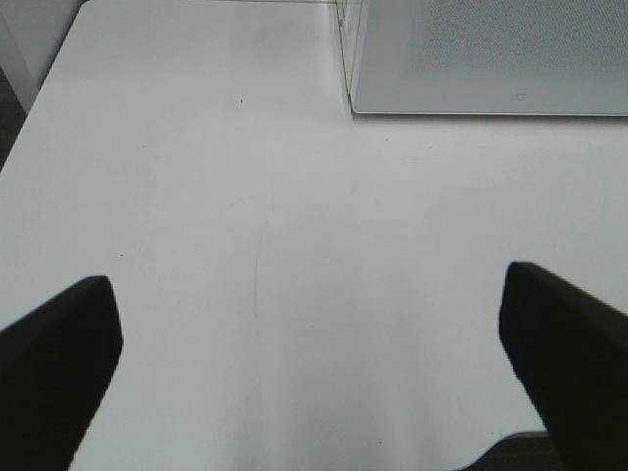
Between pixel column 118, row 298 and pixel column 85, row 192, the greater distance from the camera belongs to pixel column 85, row 192.
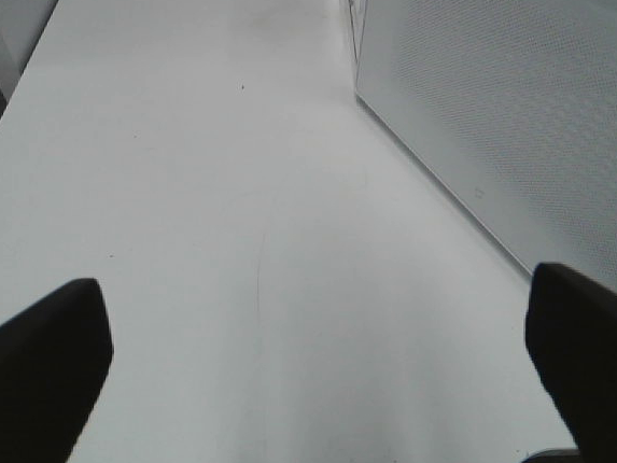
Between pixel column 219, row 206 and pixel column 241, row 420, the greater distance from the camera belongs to pixel column 219, row 206.
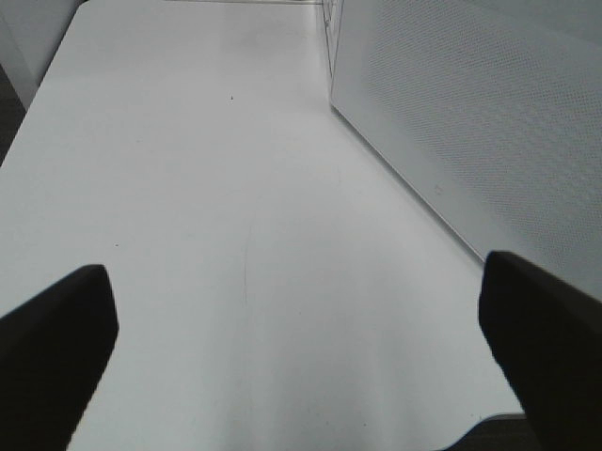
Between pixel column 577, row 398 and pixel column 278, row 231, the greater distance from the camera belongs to pixel column 278, row 231.
